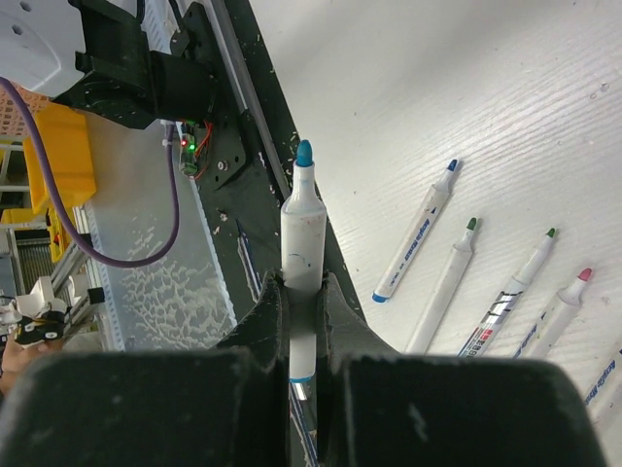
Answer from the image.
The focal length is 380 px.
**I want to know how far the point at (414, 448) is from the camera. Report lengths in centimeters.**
Along the camera's viewing axis, the point at (414, 448) is 3.0 centimeters out.

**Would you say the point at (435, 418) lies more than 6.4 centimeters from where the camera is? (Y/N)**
N

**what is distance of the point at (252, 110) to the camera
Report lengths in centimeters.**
The depth of the point at (252, 110) is 37.1 centimeters.

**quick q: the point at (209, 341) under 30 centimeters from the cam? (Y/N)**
N

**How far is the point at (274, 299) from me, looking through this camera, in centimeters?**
Looking through the camera, the point at (274, 299) is about 11.1 centimeters away.

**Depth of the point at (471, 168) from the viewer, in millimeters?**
The depth of the point at (471, 168) is 229 millimeters.

